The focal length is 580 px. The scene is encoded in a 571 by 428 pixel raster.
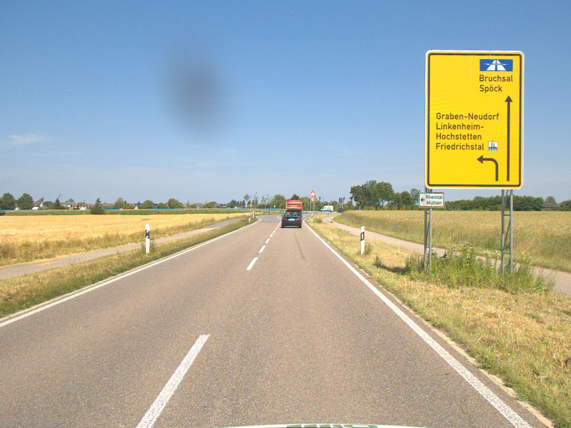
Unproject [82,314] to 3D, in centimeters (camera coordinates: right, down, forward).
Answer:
(-305, 145, 878)

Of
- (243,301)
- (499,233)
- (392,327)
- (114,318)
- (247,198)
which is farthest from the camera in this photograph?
(247,198)

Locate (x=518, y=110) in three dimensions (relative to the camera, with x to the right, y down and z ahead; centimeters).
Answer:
(535, -228, 1308)

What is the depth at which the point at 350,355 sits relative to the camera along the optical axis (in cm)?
619

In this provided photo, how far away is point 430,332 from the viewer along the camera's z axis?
7390mm

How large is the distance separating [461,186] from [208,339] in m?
10.1

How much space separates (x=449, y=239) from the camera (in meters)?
33.9

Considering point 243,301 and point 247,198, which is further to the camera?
point 247,198

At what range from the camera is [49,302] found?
33.1 feet

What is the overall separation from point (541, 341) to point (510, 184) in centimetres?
694

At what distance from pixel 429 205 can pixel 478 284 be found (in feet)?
8.80

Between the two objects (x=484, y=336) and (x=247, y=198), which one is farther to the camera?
(x=247, y=198)

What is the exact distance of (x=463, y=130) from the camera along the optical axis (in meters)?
13.1

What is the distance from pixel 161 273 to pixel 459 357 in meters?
9.77

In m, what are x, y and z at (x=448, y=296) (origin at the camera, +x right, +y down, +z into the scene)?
(2.95, 1.43, 10.35)

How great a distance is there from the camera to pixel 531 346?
21.5ft

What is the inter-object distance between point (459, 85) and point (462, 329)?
738 centimetres

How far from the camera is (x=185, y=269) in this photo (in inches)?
601

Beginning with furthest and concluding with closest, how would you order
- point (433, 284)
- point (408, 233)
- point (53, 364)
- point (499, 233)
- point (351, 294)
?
1. point (408, 233)
2. point (499, 233)
3. point (433, 284)
4. point (351, 294)
5. point (53, 364)

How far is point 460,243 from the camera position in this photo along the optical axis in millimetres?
31748

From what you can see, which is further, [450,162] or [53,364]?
[450,162]

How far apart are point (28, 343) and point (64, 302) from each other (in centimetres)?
321

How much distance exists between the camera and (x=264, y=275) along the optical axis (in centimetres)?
1375
